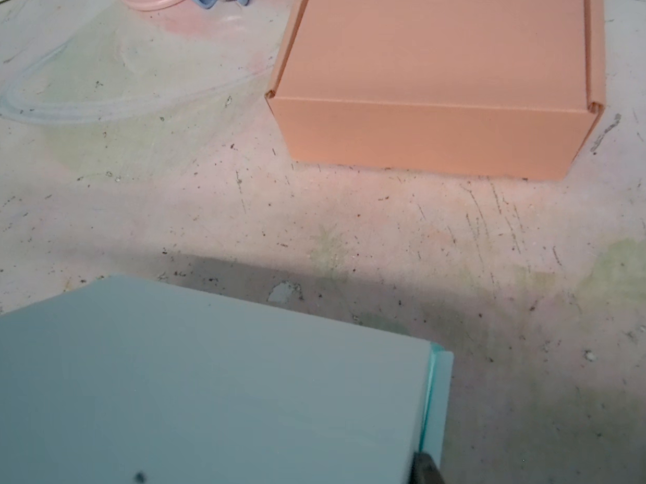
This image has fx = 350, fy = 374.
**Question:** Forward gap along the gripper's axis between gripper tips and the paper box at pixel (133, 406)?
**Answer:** 13 millimetres.

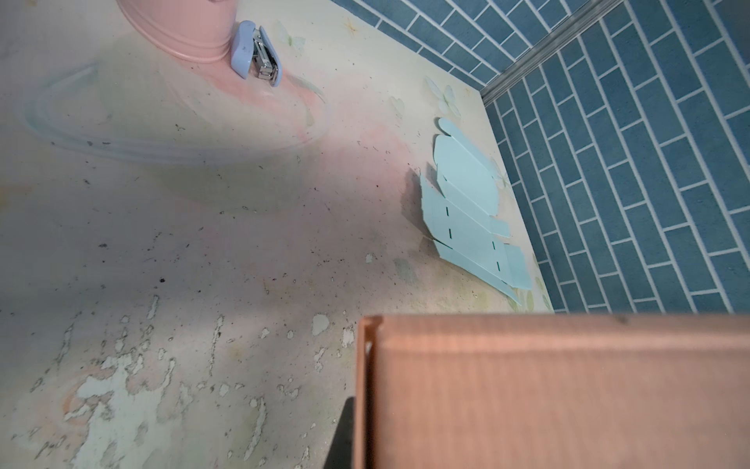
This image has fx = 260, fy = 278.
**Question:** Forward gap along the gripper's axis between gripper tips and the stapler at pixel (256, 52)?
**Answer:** 287 millimetres.

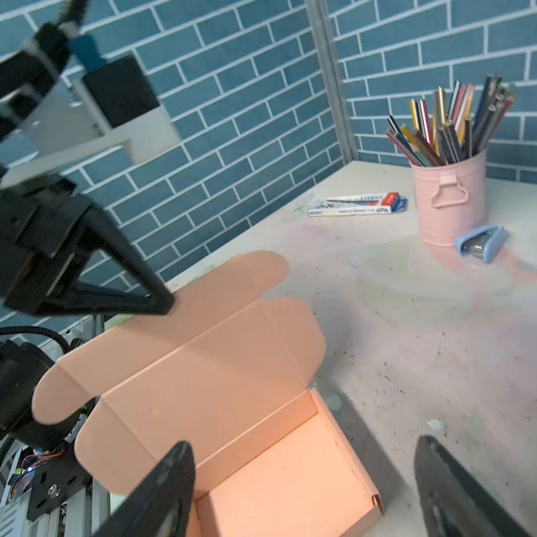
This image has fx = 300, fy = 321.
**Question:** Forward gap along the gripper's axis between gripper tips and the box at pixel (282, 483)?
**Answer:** 110 millimetres.

